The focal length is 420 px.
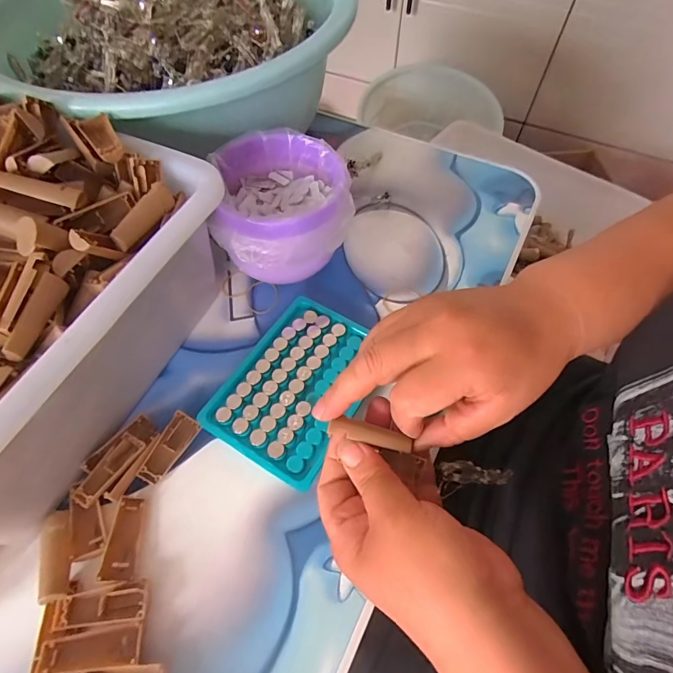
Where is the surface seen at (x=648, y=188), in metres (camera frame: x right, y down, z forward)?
(0.824, -0.390, 1.098)

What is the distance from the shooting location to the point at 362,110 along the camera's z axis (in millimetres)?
1108

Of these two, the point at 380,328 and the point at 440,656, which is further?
the point at 380,328

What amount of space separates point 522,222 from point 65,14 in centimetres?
49.0

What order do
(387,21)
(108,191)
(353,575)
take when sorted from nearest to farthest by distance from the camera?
(353,575) < (108,191) < (387,21)

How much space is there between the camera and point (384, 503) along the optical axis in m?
0.203

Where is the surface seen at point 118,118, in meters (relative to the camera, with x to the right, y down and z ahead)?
(-0.160, -0.160, 0.305)

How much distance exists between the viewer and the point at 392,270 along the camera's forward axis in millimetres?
385

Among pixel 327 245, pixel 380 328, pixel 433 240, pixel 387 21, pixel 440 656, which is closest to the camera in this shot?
pixel 440 656

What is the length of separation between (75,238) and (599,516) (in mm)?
343

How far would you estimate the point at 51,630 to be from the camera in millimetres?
234

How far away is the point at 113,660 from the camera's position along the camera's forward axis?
23.1 centimetres

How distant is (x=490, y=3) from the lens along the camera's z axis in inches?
38.45

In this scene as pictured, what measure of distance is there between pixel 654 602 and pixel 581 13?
115.3 centimetres

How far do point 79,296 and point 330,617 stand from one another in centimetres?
24.9

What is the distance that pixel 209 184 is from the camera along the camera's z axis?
277 mm

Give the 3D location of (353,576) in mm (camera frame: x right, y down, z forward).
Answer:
(9, 118, 204)

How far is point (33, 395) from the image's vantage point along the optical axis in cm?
20.7

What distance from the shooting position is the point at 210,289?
1.218 feet

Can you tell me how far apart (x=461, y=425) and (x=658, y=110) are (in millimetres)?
1199

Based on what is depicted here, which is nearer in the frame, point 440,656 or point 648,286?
point 440,656

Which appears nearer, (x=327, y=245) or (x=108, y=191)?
(x=108, y=191)

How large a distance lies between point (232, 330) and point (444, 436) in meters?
0.199
